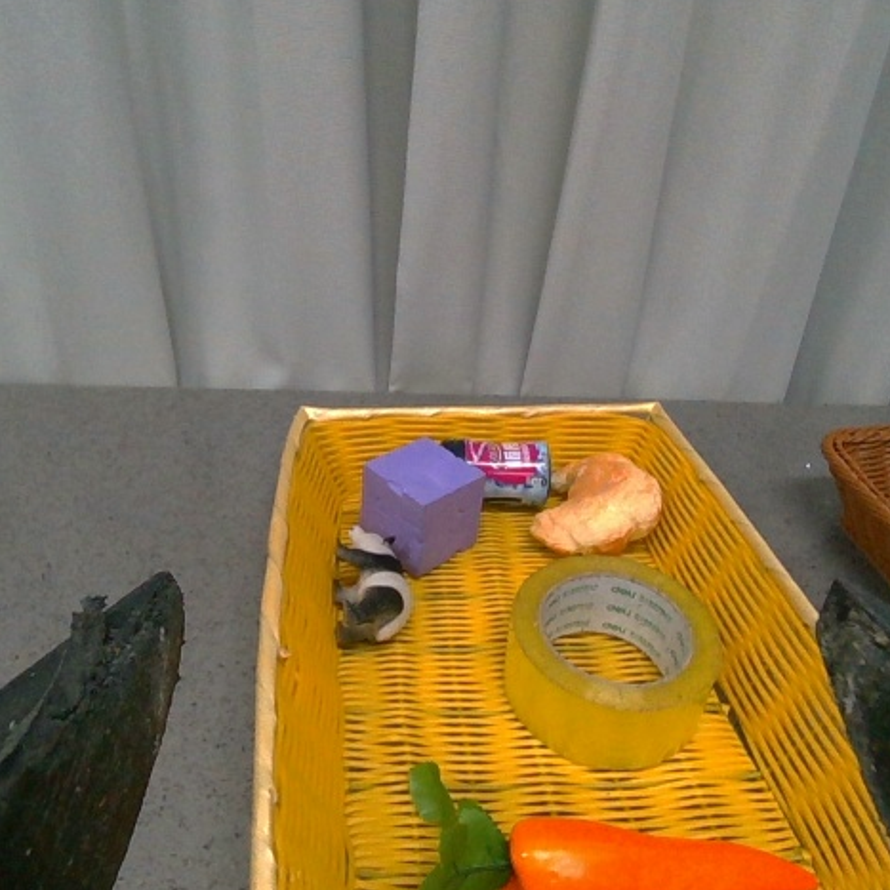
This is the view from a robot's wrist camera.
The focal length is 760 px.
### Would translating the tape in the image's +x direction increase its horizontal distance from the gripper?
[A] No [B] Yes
B

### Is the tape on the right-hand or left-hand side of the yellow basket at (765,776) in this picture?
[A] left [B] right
A

